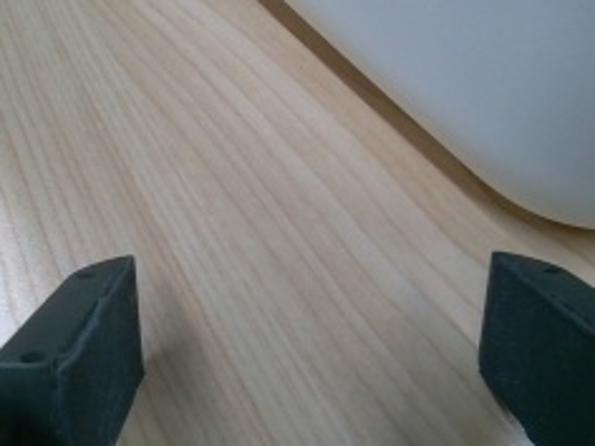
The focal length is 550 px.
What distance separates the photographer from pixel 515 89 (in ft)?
0.327

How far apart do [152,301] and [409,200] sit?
0.062 m

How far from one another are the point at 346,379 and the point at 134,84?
0.094 m

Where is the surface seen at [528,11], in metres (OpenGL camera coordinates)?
(0.037, 0.034, -0.091)

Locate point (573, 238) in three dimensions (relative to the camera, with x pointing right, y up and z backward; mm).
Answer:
(61, -4, -124)

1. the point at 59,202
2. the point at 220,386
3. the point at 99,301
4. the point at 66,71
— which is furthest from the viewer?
the point at 66,71

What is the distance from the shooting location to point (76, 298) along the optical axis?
0.069m

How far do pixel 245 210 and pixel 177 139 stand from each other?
0.089ft

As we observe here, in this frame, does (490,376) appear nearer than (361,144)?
Yes

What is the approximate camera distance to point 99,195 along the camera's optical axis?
0.124m

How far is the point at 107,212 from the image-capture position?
0.122 metres

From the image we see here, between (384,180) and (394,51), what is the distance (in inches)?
1.13

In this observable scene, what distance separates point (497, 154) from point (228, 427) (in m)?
0.073

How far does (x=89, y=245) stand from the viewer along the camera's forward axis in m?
0.117

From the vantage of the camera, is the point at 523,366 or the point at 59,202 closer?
the point at 523,366

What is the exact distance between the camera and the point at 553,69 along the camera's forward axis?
9.3 cm

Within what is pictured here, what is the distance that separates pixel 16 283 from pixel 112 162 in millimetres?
36

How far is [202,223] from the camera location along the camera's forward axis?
0.398 ft

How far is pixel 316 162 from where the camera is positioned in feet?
0.435

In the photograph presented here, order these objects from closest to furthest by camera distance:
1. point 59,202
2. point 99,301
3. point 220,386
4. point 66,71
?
point 99,301 < point 220,386 < point 59,202 < point 66,71

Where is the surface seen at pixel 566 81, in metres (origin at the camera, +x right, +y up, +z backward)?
(0.043, 0.023, -0.092)

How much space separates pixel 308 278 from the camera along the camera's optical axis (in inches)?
4.54

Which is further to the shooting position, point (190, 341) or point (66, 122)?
point (66, 122)
